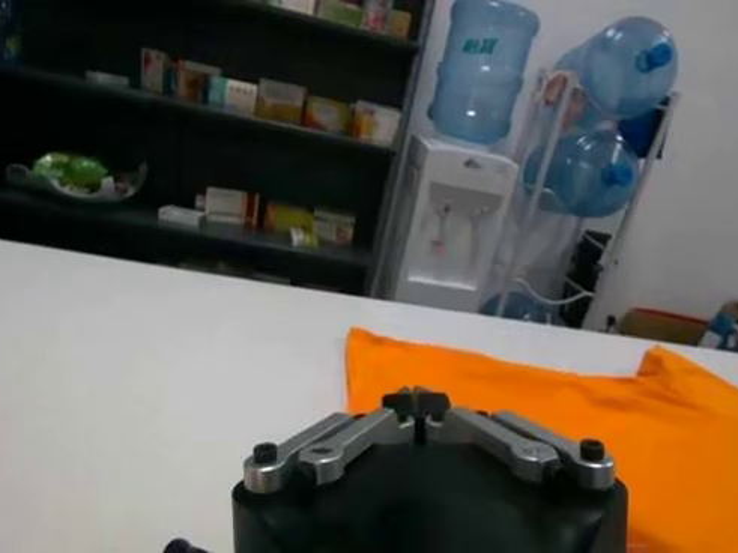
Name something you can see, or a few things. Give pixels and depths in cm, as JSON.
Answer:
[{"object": "shirt", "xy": [626, 413], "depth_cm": 45.8}]

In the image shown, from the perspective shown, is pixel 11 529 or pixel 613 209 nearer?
pixel 11 529

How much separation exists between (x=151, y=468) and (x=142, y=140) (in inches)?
66.07

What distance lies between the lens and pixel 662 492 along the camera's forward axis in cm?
36.4

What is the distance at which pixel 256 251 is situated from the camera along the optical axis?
1.868 m

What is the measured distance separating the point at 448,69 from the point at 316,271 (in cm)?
86.1

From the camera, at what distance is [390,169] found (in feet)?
5.615

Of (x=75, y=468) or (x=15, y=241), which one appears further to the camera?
(x=15, y=241)

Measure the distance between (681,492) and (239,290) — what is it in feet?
1.462

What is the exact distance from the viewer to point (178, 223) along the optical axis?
5.266ft

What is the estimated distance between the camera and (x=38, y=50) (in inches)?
64.56

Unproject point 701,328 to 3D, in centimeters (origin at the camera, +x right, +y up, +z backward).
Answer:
(147.3, -22.9, -211.0)

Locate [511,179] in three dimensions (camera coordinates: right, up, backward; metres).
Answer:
(0.441, 0.299, -1.509)

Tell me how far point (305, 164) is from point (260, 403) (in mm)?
1509

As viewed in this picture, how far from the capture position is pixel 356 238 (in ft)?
6.152

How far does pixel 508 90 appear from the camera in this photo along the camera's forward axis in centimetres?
149.0

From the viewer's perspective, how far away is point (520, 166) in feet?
5.846

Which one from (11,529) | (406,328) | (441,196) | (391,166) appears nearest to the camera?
(11,529)
